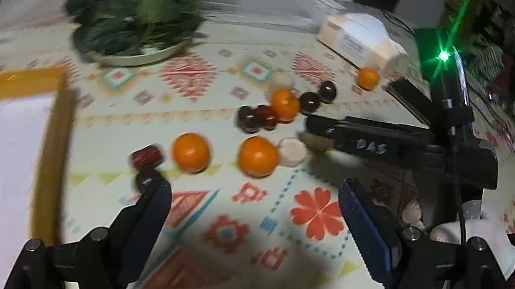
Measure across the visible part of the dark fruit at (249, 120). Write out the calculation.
True size ≈ 2.7 cm
Edges: (237, 112), (259, 127)
Size in pixels = √((259 - 237)² + (127 - 112)²) = 27 px
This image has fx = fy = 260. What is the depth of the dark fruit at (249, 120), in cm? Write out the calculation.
Distance from the camera = focal length × true size / size in pixels = 260 × 2.7 / 27 = 26.0 cm
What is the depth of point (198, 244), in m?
0.173
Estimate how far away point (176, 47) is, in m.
0.321
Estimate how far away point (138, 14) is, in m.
0.292
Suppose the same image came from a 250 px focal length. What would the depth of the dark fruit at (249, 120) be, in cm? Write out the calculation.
Distance from the camera = focal length × true size / size in pixels = 250 × 2.7 / 27 = 25.0 cm
